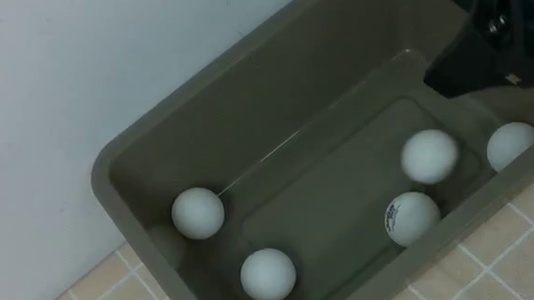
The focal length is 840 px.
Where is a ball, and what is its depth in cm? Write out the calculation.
Position in the image: (430, 148)
Edges: (416, 181), (441, 131)
Apparent span = sqrt((441 - 416)^2 + (181 - 131)^2) = 56 px
True span: about 4.0 cm
Distance from the camera = focal length * true span / apparent span = 840 * 4.0 / 56 = 60.0 cm
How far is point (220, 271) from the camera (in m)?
0.638
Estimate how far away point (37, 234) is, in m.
0.617
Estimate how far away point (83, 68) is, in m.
0.550
